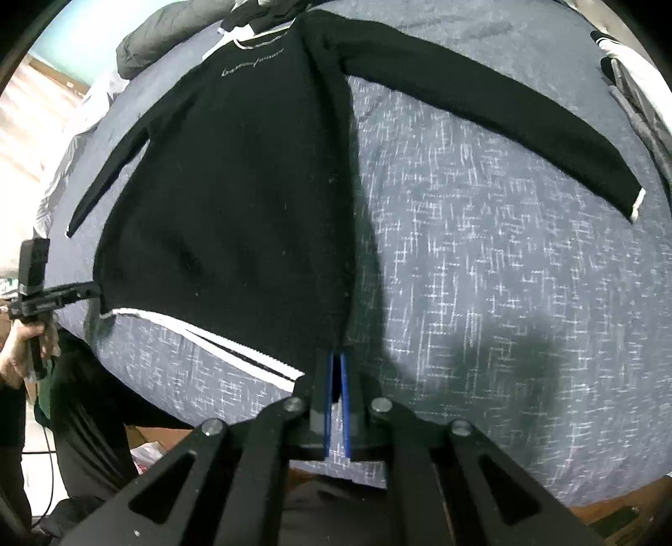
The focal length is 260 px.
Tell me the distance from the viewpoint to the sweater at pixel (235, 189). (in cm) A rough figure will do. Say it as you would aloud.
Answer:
Twenty-two centimetres
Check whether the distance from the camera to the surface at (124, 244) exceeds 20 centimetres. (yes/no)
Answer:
Yes
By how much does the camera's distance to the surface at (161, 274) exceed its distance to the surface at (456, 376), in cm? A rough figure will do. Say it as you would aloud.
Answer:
Eight centimetres
